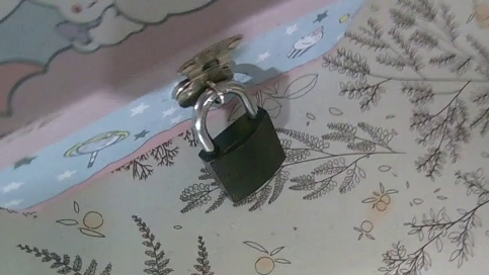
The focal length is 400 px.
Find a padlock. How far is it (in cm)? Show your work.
Position in the image: (244, 156)
Opposite edges: (204, 161), (266, 111)
Size in pixels = sqrt((266 - 204)^2 + (161 - 111)^2) = 80 px
Physical size: about 3.1 cm
Distance = focal length * physical size / size in pixels = 400 * 3.1 / 80 = 15.5 cm
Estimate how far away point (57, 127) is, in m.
0.10
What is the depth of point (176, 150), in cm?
17.3
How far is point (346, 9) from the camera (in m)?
0.15
